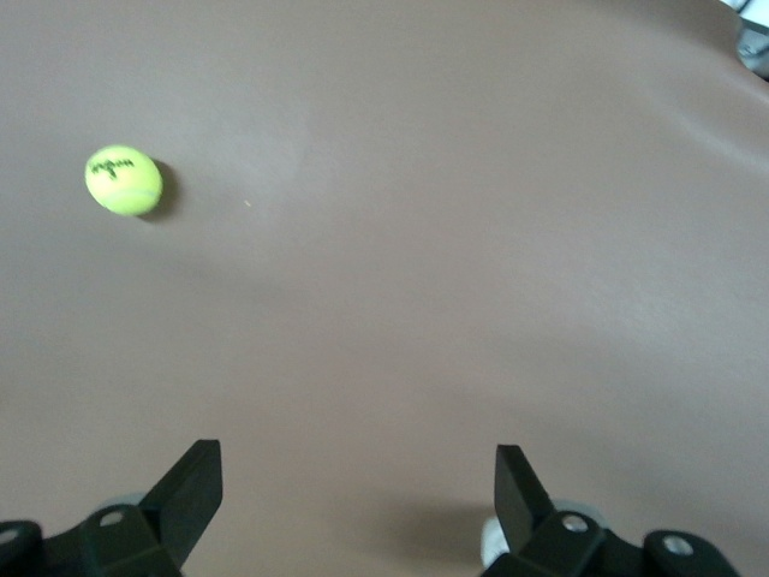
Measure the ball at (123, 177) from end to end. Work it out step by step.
True size ~ 6.9 cm
Endpoints: (123, 146), (123, 214)
Size in pixels = 214 - 146 = 68 px
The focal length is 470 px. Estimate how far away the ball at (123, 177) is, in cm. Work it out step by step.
Distance = focal length * true size / size in pixels = 470 * 6.9 / 68 = 47.7 cm
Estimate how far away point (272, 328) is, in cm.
52.2
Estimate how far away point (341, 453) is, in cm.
53.0
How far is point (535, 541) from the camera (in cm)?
10.5
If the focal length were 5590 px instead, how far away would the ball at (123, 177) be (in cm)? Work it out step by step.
Distance = focal length * true size / size in pixels = 5590 * 6.9 / 68 = 567.2 cm
